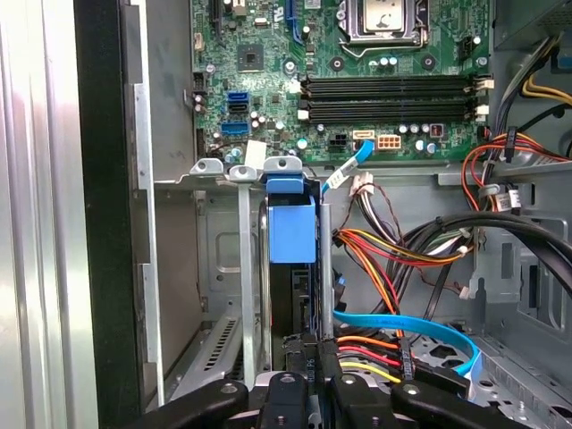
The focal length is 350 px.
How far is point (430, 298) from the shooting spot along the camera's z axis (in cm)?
31.8

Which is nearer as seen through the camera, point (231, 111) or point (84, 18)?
point (84, 18)

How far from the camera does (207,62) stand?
298mm

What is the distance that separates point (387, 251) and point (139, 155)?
17.2 cm

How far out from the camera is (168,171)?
0.803ft

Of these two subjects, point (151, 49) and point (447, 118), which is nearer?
point (151, 49)

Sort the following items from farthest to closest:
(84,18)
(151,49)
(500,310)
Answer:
(500,310)
(151,49)
(84,18)

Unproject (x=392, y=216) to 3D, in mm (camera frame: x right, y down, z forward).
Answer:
(94, -2, 312)

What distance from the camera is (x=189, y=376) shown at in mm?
210

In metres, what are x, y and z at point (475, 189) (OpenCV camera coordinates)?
(0.160, -0.024, 0.298)

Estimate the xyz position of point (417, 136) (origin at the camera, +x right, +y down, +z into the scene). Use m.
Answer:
(0.111, -0.069, 0.296)

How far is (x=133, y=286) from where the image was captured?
14.9 centimetres

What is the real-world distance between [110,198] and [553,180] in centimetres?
25.9

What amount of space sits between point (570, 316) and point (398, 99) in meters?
0.195

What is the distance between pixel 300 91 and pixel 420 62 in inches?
4.10

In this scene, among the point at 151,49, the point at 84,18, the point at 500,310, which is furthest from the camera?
the point at 500,310

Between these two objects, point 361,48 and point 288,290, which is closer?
point 288,290

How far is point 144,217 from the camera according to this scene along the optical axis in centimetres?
15.4

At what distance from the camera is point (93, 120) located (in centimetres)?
14.4

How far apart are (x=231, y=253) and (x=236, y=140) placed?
100mm

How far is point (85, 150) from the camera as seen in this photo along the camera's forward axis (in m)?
0.145

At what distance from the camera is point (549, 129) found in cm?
30.5

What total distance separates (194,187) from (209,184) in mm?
16
